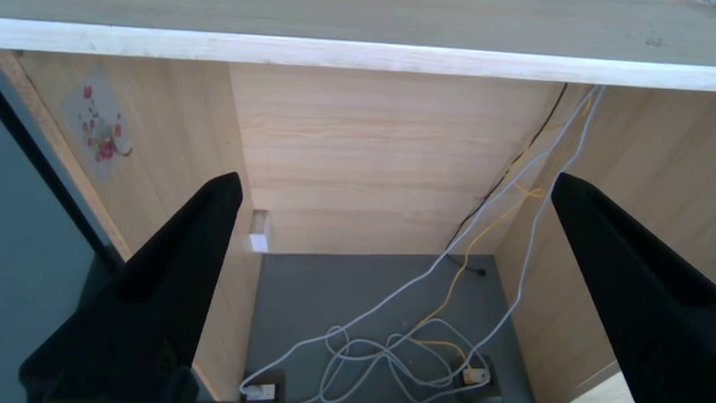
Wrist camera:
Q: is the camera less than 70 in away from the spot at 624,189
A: Yes.
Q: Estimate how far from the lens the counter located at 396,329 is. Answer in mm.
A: 1180 mm.
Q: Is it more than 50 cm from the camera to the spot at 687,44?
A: No.
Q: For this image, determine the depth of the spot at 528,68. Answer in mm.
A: 236 mm.
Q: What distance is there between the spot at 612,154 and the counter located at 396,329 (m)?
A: 0.712 m.
